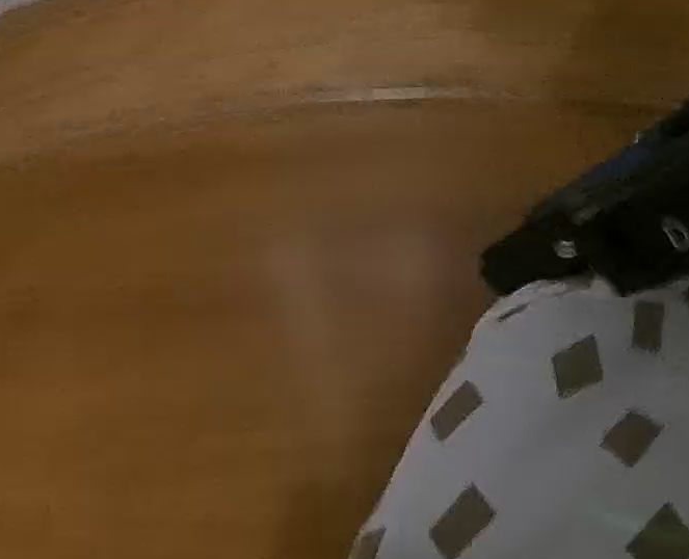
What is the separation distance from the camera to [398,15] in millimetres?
344

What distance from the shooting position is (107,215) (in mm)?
303

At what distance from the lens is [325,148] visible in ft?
1.006

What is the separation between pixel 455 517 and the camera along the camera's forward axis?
0.124 metres

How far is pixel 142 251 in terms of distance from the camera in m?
0.276

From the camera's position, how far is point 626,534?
108mm

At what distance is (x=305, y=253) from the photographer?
0.834ft

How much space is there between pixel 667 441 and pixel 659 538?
0.91 inches

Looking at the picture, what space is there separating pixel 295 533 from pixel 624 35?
31.6 cm

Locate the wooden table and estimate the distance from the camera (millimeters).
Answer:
[103, 344], 243 millimeters

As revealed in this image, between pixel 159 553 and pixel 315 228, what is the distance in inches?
5.50

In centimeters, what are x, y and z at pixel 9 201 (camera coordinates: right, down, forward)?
(-20.0, -5.4, 34.0)

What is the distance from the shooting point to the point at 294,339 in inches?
8.86

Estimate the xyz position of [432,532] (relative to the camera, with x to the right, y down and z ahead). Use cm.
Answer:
(1.7, 5.2, 12.4)

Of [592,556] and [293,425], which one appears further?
[293,425]

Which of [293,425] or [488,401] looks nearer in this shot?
[488,401]

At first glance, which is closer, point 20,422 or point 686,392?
point 686,392

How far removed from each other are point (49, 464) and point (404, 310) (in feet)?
0.465
